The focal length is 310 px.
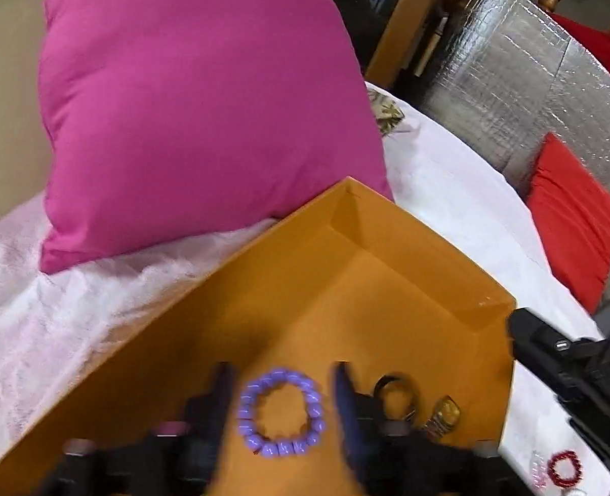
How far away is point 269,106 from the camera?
8.85 inches

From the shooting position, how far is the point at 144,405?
14.6 centimetres

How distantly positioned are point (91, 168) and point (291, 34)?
0.20m

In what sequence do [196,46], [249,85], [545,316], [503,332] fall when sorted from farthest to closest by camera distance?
[545,316] > [503,332] > [249,85] > [196,46]

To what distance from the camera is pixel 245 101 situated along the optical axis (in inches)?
8.23

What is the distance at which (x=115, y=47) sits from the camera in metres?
0.15

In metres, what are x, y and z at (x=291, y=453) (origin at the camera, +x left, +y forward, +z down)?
(0.006, 0.152, 0.118)

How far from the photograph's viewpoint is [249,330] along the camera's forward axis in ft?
0.67

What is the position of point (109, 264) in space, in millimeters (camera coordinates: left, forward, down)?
(153, 211, 8)

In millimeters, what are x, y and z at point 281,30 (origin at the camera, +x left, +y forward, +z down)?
(16, 229, -196)

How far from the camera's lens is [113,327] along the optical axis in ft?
0.58

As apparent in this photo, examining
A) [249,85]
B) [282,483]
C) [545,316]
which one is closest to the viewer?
[282,483]

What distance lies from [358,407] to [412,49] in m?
0.81

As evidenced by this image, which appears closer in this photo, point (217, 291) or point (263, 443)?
point (263, 443)

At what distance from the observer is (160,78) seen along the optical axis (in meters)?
0.17

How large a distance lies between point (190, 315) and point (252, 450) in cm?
8.5

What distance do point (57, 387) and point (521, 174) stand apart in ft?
3.69

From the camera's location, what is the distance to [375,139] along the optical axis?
14.13 inches

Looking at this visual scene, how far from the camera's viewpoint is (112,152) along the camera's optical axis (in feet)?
0.54

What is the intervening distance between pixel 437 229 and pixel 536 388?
279 mm

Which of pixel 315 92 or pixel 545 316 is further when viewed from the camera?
pixel 545 316

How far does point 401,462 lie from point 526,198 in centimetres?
89.6

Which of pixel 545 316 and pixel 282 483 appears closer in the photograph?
pixel 282 483
